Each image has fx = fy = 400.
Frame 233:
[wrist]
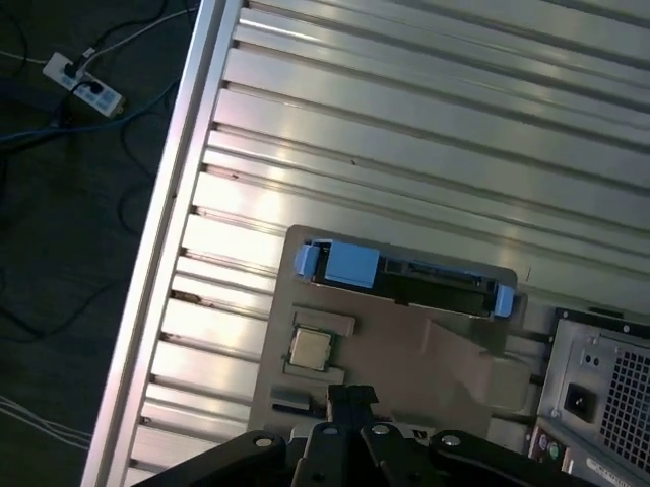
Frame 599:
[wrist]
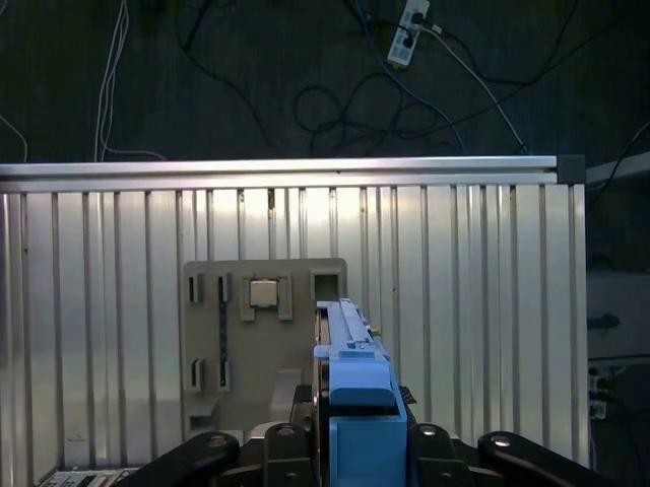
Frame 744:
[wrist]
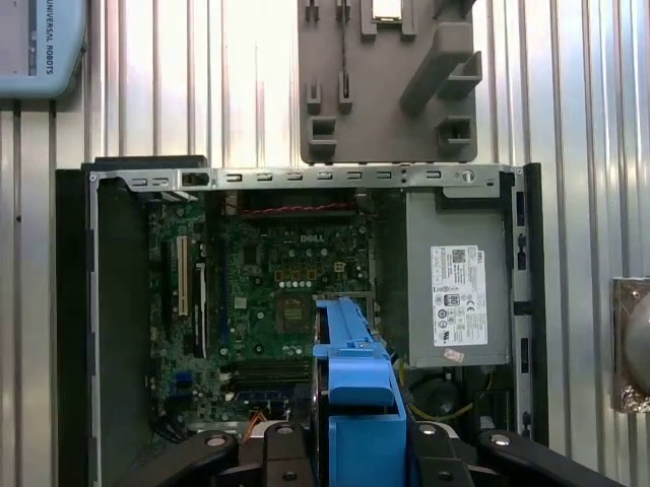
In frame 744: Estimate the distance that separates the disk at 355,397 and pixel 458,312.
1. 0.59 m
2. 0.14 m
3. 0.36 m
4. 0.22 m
4
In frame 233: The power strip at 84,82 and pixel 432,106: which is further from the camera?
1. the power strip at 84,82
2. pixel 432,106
1
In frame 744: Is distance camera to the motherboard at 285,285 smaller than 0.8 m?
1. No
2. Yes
2
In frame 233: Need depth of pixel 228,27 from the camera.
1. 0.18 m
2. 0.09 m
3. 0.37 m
3
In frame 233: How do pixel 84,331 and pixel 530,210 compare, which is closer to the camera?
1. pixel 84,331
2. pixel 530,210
2
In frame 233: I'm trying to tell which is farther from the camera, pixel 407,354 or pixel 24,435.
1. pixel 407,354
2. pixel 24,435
2
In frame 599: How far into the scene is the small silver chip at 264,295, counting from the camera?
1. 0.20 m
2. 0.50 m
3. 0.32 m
2
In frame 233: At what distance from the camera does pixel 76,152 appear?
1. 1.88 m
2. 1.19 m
2
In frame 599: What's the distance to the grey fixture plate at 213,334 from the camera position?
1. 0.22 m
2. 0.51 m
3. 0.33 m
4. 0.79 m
2
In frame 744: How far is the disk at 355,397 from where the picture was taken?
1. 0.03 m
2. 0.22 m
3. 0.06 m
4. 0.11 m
4
